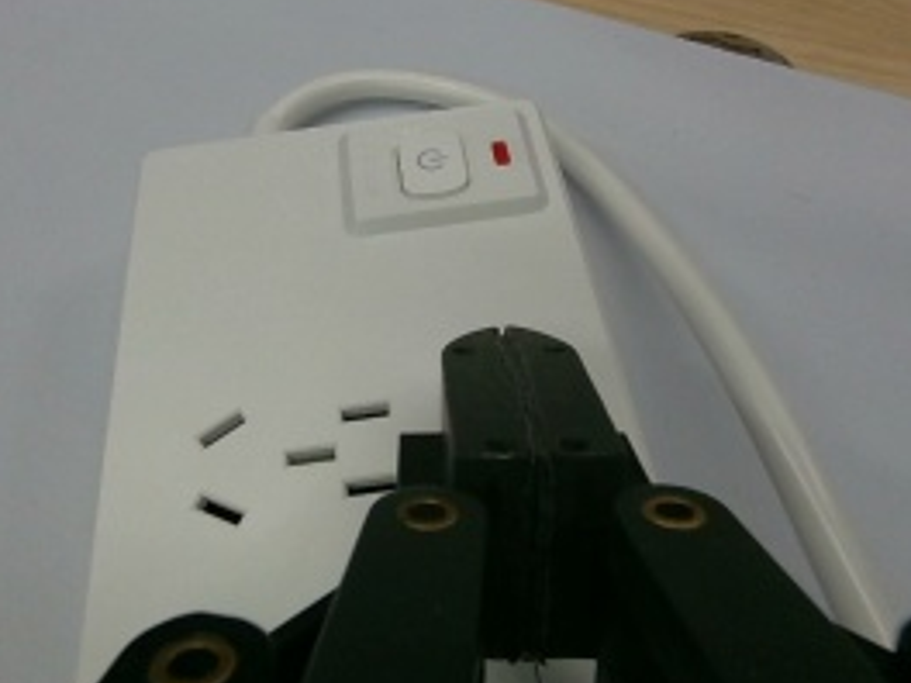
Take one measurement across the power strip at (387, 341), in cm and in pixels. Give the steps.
Physical span ≈ 8.5 cm
Endpoints: (110, 426), (589, 280)
Span in the image = √((589 - 110)² + (426 - 280)²) = 501 px
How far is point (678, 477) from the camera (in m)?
0.139
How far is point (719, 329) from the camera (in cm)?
12.9
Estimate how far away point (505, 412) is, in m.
0.085
